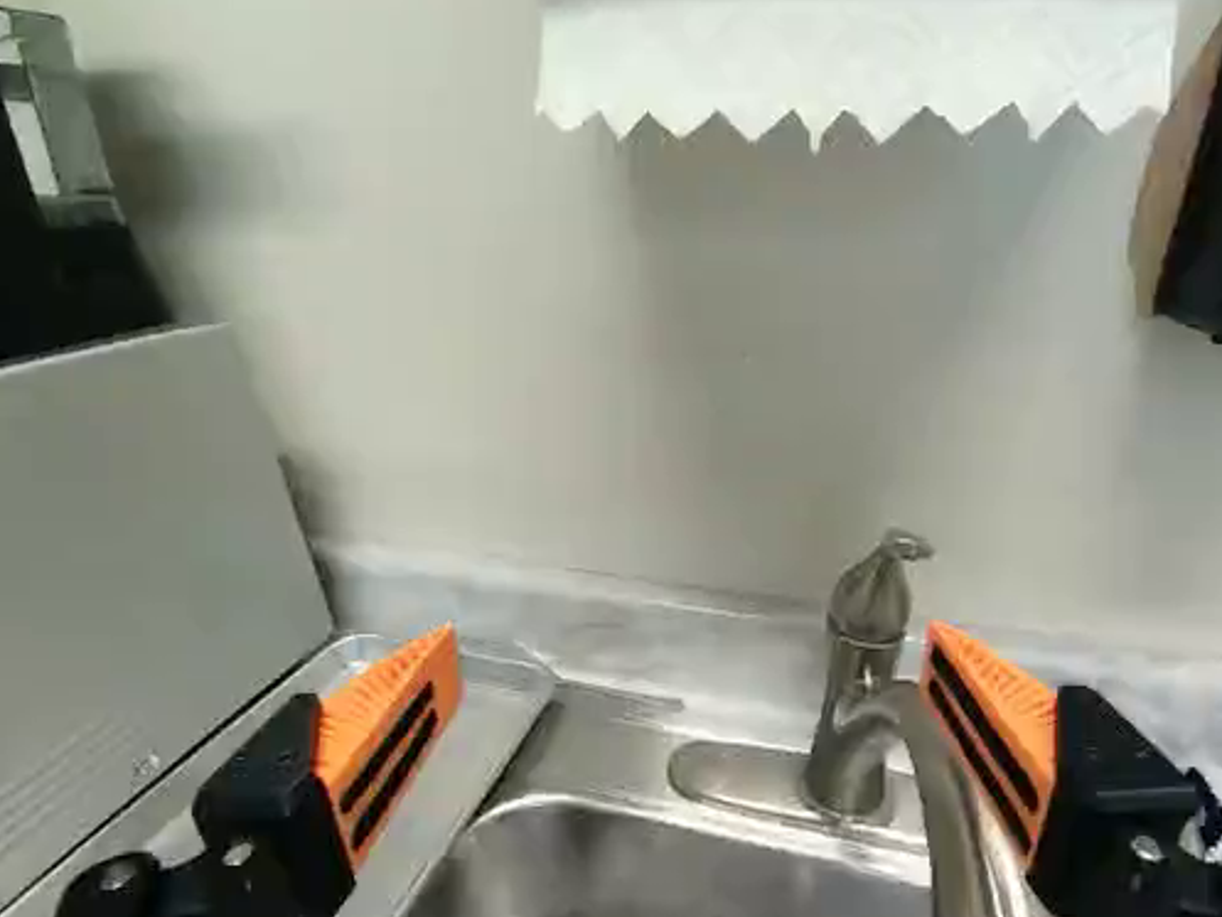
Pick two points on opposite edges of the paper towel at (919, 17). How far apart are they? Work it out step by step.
Actual span ≈ 19.6 cm
Opposite edges: (544, 17), (1176, 17)
Span in the image = 1176 − 544 = 632 px
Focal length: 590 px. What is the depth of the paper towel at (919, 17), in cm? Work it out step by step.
Distance = focal length × actual span ÷ span in the image = 590 × 19.6 ÷ 632 = 18.3 cm
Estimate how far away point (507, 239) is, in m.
0.424
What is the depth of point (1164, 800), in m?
0.106
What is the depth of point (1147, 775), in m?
0.110
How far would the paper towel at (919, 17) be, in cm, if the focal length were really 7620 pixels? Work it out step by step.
Distance = focal length × actual span ÷ span in the image = 7620 × 19.6 ÷ 632 = 236.3 cm
